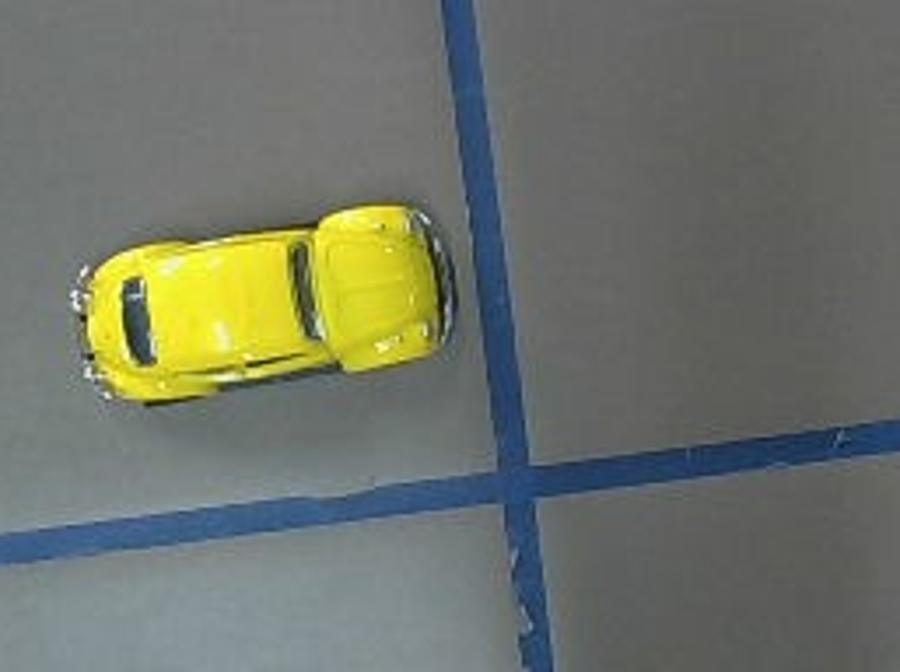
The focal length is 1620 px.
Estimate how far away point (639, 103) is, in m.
0.498
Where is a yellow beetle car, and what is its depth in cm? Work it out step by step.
Location: (187, 320)
Edges: (81, 338), (450, 273)
Size in the image = √((450 − 81)² + (338 − 273)²) = 375 px
Physical size ≈ 11.2 cm
Depth = focal length × physical size ÷ size in the image = 1620 × 11.2 ÷ 375 = 48.4 cm
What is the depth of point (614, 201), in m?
0.500
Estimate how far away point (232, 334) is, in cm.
46.5
